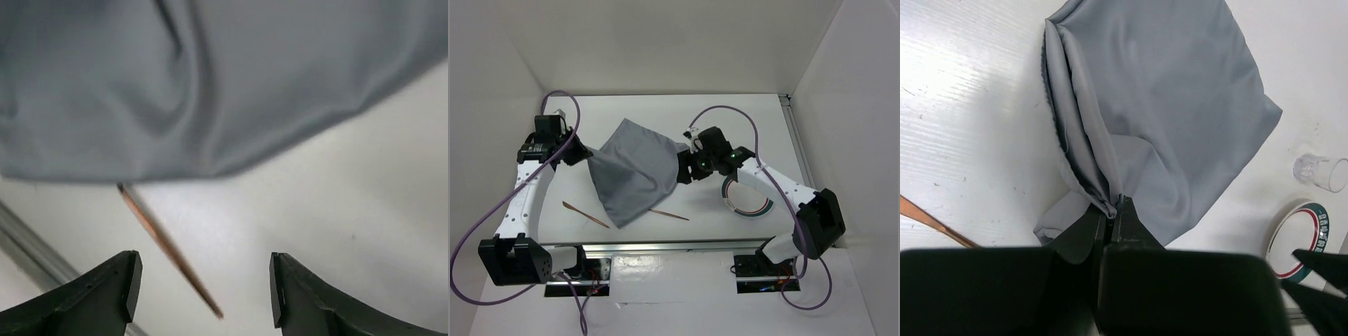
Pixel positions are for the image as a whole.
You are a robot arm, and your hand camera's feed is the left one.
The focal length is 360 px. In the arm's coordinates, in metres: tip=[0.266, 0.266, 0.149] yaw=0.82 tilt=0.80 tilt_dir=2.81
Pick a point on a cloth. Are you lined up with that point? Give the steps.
Cloth: at (191, 80)
Spot straight below the gripper: (278, 214)
Error right in the picture ≈ -0.068 m
Error up in the picture ≈ 0.101 m
Picture right, in the arm's axes = (cos(yaw), sin(yaw)) = (cos(0.82), sin(0.82)) = (0.682, 0.731)
Picture up, in the arm's axes = (-sin(yaw), cos(yaw)) = (-0.731, 0.682)
Move = error right * picture right + error up * picture up = -0.068 * (0.682, 0.731) + 0.101 * (-0.731, 0.682) = (-0.120, 0.019) m
New position = tip + move = (0.266, 0.266) + (-0.120, 0.019) = (0.146, 0.285) m
Distance to move = sqrt((-0.120)^2 + 0.019^2) = 0.121 m
Lined up (within 0.02 m)? 0.121 >= 0.02, so no
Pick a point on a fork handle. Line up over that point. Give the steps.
Fork handle: at (169, 248)
Spot straight below the gripper: (278, 214)
Error right in the picture ≈ -0.096 m
Error up in the picture ≈ -0.038 m
Picture right, in the arm's axes = (cos(yaw), sin(yaw)) = (cos(0.82), sin(0.82)) = (0.682, 0.731)
Picture up, in the arm's axes = (-sin(yaw), cos(yaw)) = (-0.731, 0.682)
Move = error right * picture right + error up * picture up = -0.096 * (0.682, 0.731) + (-0.038) * (-0.731, 0.682) = (-0.038, -0.096) m
New position = tip + move = (0.266, 0.266) + (-0.038, -0.096) = (0.228, 0.170) m
Distance to move = sqrt((-0.038)^2 + (-0.096)^2) = 0.103 m
Already lined up (within 0.02 m)? 0.103 >= 0.02, so no
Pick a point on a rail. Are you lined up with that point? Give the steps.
Rail: at (30, 245)
Spot straight below the gripper: (278, 214)
Error right in the picture ≈ -0.271 m
Error up in the picture ≈ -0.051 m
Picture right, in the arm's axes = (cos(yaw), sin(yaw)) = (cos(0.82), sin(0.82)) = (0.682, 0.731)
Picture up, in the arm's axes = (-sin(yaw), cos(yaw)) = (-0.731, 0.682)
Move = error right * picture right + error up * picture up = -0.271 * (0.682, 0.731) + (-0.051) * (-0.731, 0.682) = (-0.148, -0.233) m
New position = tip + move = (0.266, 0.266) + (-0.148, -0.233) = (0.118, 0.033) m
Distance to move = sqrt((-0.148)^2 + (-0.233)^2) = 0.276 m
Lined up (within 0.02 m)? 0.276 >= 0.02, so no
